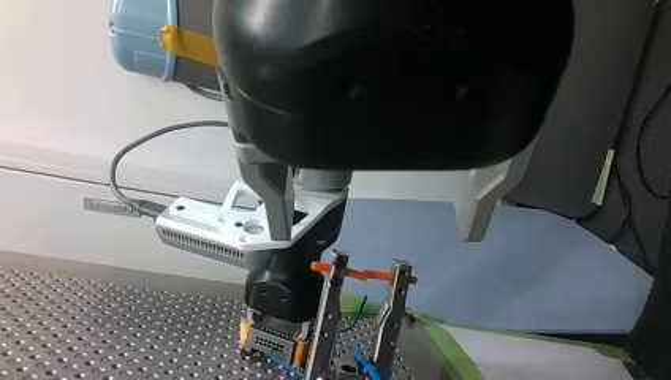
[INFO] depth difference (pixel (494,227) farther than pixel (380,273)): 34.4 in
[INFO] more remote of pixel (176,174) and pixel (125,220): pixel (176,174)
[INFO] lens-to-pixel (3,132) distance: 46.4 in
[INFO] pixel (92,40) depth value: 45.5 in
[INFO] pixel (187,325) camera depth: 19.2 in
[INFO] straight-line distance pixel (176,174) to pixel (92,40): 14.6 in
